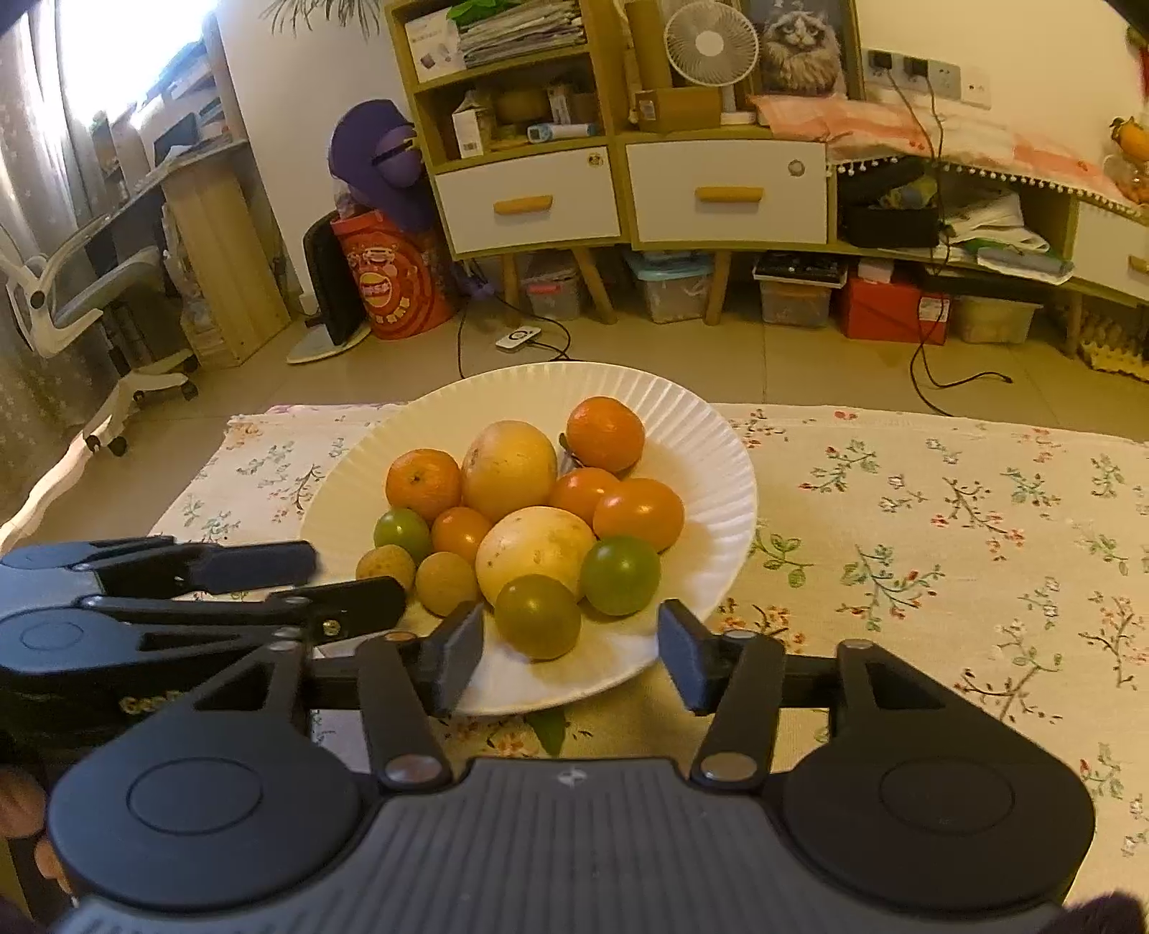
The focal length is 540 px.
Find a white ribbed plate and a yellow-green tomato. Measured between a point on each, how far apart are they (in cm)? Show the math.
White ribbed plate: at (708, 430), depth: about 24.2 cm
Yellow-green tomato: at (537, 617), depth: about 17.2 cm
Difference across the image: about 10.2 cm
Depth difference = 24.2 - 17.2 = 7.0 cm
Total distance = sqrt(difference across the image^2 + depth difference^2) = sqrt(10.2^2 + 7.0^2) = 12.4 cm
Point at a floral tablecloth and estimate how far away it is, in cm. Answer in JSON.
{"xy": [934, 516], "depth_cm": 21.7}
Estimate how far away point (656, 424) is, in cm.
26.3
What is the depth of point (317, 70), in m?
0.988
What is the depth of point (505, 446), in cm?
24.0
